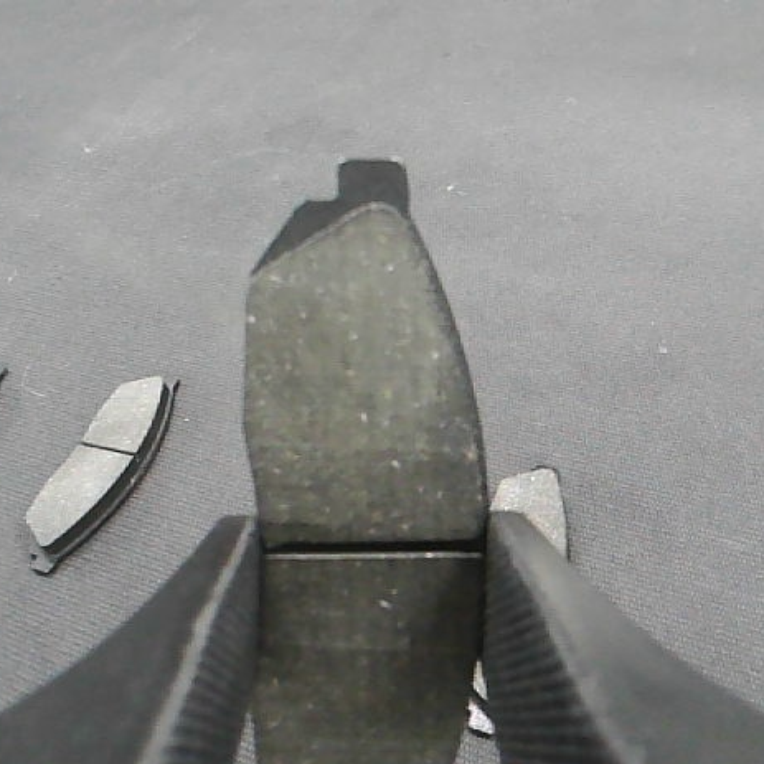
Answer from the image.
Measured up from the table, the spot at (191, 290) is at 0.0 centimetres.
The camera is 30.9 centimetres above the table.
